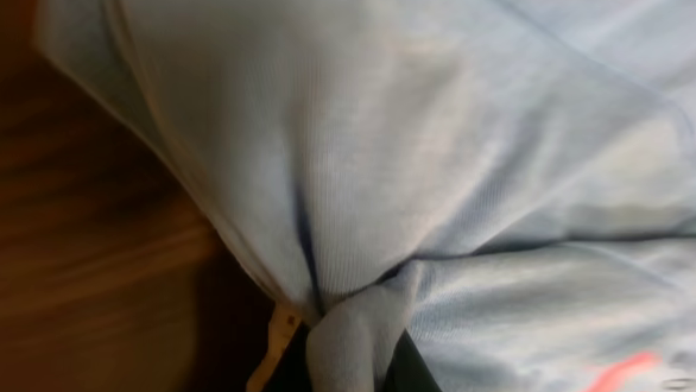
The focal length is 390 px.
Which has the larger depth value, the spot at pixel [429, 84] or the spot at pixel [614, 105]?
the spot at pixel [614, 105]
the spot at pixel [688, 1] vs the spot at pixel [127, 27], which is further away
the spot at pixel [688, 1]
Estimate, in the real 3D scene, the distance from the spot at pixel [506, 181] to the spot at pixel [479, 125]. I need it in cm.
2.3 cm
How far is the spot at pixel [429, 84] to the spot at pixel [614, 105]? I need it in cm.
7.3 cm
Say whether the spot at pixel [483, 75] is located less than 5 cm from the camera that shot this.
no
Give me the depth of the spot at pixel [506, 181]. I need it in cm.
12.7 cm
The spot at pixel [127, 27] to the spot at pixel [688, 1], how far? I need it in cm.
16.7 cm
